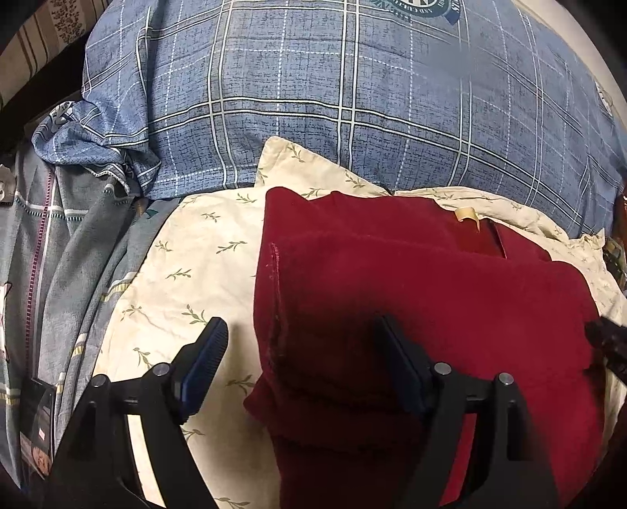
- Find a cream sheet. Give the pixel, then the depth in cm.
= (188, 274), 16.9 centimetres
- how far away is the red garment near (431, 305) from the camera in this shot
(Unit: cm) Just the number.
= 11.1
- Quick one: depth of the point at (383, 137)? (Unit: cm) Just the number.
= 23.5
